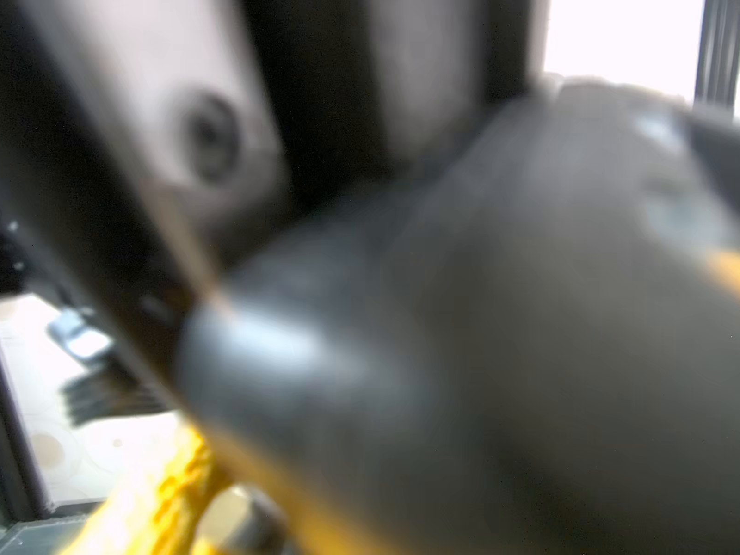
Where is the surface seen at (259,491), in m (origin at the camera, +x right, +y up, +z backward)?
(-0.014, -0.026, -0.040)

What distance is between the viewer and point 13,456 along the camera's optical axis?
465 millimetres

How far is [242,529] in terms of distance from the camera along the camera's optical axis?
0.06 metres

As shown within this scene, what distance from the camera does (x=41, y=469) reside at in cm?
48.5

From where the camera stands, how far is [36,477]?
0.48m

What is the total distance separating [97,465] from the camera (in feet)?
1.61

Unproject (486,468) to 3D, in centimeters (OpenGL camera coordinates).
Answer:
(1.2, -1.9, -3.3)

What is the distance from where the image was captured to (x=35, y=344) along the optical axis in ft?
1.48

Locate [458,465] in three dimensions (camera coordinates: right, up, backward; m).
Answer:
(0.009, -0.019, -0.033)

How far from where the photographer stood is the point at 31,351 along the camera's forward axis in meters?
0.45

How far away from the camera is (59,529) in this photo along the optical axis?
1.478 ft

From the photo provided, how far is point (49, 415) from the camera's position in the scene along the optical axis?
1.542 ft
